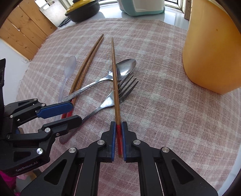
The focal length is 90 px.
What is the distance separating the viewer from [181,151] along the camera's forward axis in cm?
9.7

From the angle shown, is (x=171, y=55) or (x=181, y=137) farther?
(x=171, y=55)

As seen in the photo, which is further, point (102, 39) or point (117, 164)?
point (102, 39)

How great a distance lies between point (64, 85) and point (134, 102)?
5.93 inches

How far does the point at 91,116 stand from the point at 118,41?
0.163 metres

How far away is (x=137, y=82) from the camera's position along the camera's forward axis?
0.138m

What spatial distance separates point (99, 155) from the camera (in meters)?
0.066

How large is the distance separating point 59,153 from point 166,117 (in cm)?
20.6

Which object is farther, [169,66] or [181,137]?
[169,66]

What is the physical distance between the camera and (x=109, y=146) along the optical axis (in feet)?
0.244

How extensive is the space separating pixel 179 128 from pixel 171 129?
0.045 ft

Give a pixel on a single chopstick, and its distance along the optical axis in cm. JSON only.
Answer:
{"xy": [115, 78], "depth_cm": 13.6}

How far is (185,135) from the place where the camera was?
0.333ft

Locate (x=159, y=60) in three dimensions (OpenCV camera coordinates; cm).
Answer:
(7.1, -7.0, 14.0)

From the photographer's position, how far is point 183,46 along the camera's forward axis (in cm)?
13.7

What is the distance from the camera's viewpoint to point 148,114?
0.123 metres

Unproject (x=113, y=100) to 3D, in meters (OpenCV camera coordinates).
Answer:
(-0.007, 0.000, 0.138)

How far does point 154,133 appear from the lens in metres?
0.115

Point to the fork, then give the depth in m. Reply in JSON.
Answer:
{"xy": [111, 100], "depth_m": 0.139}

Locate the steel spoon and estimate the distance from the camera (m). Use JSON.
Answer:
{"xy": [125, 69], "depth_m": 0.138}
